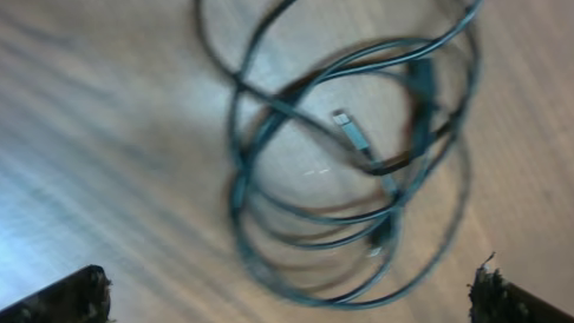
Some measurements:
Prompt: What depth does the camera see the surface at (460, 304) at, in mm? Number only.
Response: 307

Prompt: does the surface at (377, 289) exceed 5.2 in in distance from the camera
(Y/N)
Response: Y

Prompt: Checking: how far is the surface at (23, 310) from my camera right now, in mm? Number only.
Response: 70

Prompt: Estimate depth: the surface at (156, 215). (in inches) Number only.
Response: 9.0

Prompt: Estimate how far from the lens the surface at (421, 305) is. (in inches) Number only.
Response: 11.6

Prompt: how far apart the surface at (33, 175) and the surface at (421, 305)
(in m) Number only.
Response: 0.276

